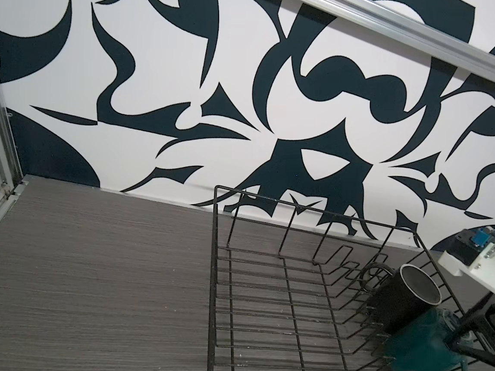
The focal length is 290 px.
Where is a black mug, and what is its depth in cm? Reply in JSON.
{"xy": [407, 293], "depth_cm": 48.5}
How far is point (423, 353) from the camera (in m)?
0.432
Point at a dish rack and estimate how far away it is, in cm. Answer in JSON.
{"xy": [298, 361], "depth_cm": 45.9}
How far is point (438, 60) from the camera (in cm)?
51.9
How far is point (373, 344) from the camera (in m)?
0.534
